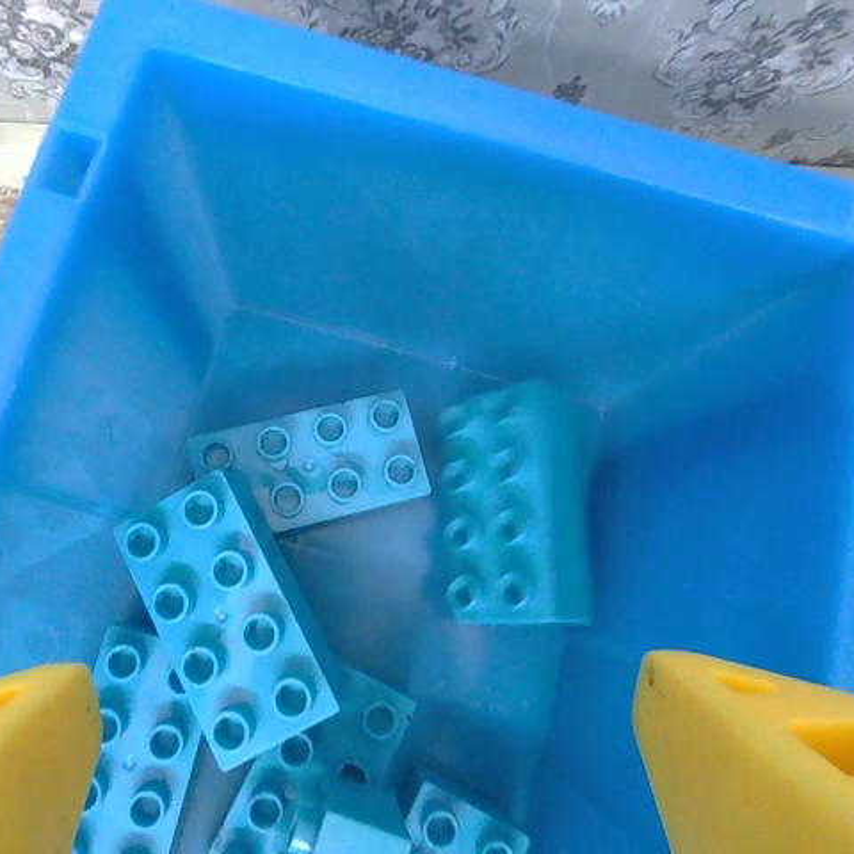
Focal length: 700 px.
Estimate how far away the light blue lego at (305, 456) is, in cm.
19.7
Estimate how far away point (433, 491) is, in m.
0.21
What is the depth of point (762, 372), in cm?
14.4
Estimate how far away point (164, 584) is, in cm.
16.1
